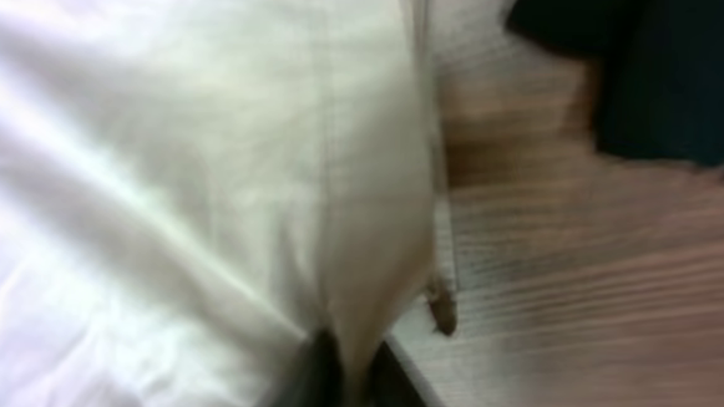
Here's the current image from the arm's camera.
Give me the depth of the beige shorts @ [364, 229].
About 16.5 centimetres.

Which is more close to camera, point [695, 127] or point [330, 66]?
Point [695, 127] sits closer.

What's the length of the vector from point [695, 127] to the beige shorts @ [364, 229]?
Somewhere around 11.0 centimetres.

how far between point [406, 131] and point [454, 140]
1.8 centimetres

